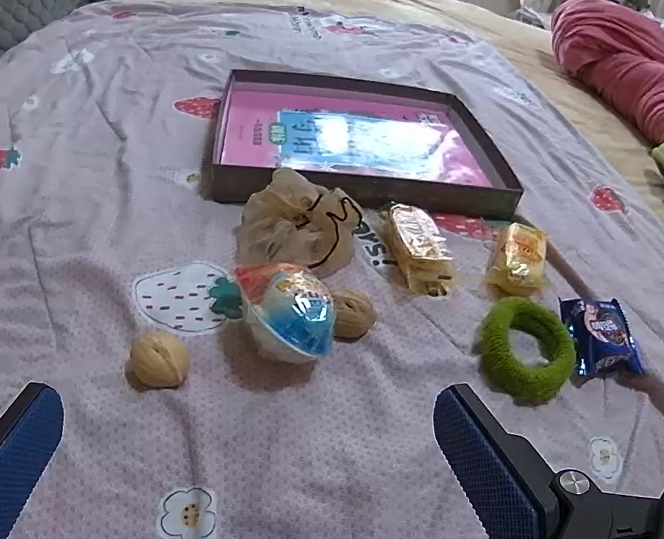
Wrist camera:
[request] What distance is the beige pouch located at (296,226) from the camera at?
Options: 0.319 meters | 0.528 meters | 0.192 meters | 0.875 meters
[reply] 0.319 meters
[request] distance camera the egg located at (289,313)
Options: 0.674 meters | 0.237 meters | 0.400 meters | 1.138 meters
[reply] 0.237 meters
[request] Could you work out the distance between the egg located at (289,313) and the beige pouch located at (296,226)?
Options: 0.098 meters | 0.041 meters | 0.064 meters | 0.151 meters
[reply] 0.098 meters
